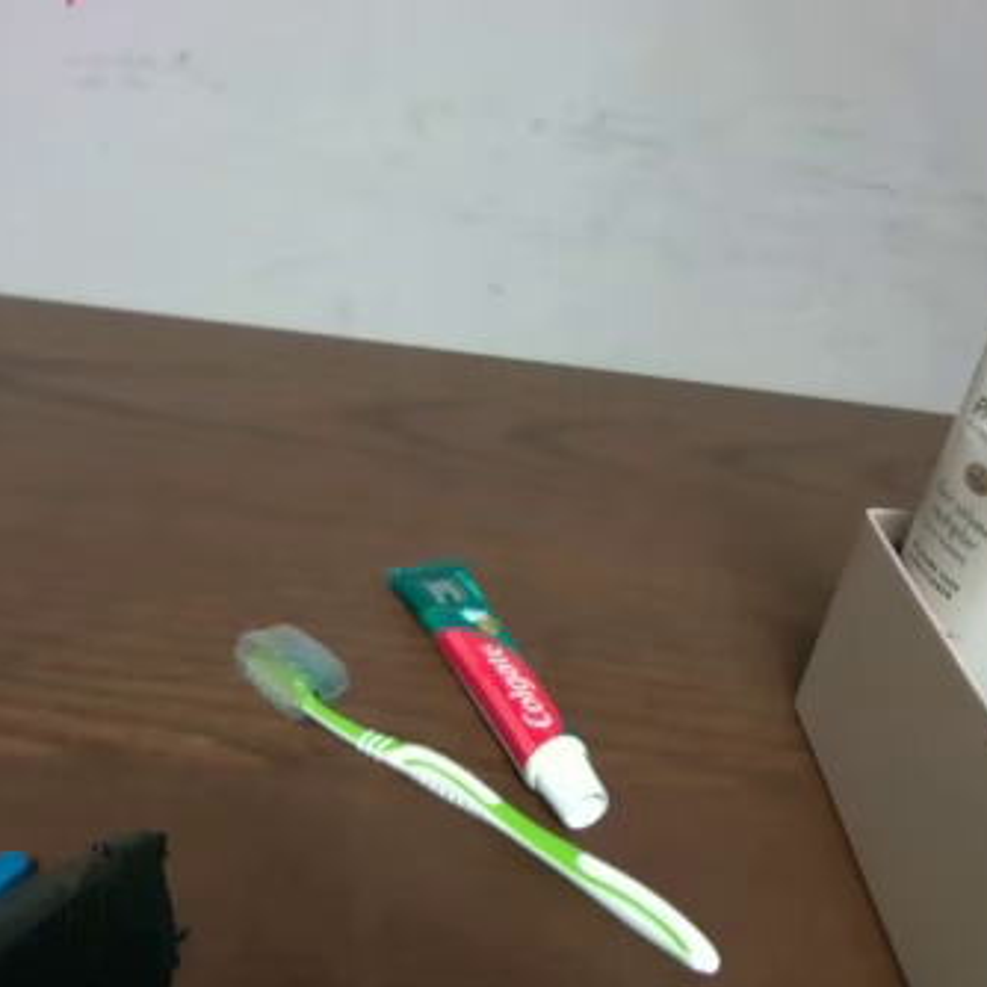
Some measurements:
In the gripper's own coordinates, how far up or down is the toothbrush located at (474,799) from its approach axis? The gripper should go 13.3 centimetres down.
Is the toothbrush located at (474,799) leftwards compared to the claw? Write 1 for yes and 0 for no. 1
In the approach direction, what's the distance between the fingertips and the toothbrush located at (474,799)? 16.0 centimetres along the approach axis.
